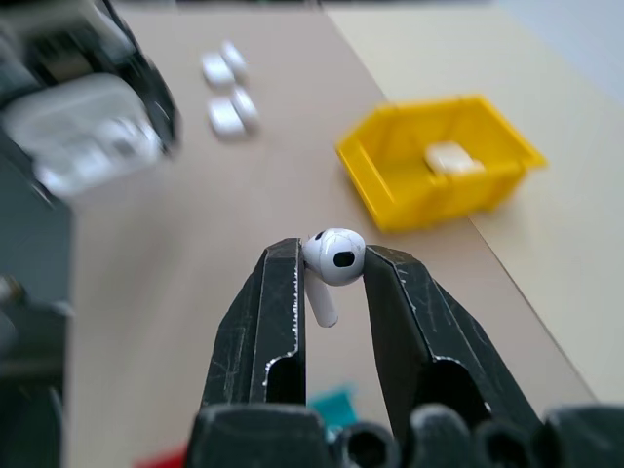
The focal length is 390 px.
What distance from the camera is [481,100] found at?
0.417 meters

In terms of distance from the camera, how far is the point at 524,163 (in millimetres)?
358

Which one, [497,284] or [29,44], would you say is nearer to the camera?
[29,44]

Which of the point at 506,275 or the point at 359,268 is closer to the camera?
the point at 359,268

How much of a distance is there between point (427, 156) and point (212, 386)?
43.0 cm

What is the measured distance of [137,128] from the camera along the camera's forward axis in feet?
0.532

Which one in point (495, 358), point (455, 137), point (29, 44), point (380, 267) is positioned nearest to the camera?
point (495, 358)

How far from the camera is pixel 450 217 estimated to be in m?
0.384

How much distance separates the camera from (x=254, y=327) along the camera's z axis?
62 millimetres

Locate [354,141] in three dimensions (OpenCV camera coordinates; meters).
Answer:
(0.047, -0.092, 0.385)

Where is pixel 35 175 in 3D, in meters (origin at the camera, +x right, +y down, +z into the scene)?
(-0.108, -0.023, 0.152)

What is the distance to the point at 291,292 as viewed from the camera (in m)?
0.068

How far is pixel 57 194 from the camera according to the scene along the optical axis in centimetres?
15.9

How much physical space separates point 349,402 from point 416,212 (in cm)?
17.7

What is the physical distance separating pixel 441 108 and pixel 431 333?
0.393m

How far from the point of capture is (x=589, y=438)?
44 millimetres

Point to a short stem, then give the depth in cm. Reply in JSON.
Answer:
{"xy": [322, 303], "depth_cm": 11.5}

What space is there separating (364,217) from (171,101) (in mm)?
237
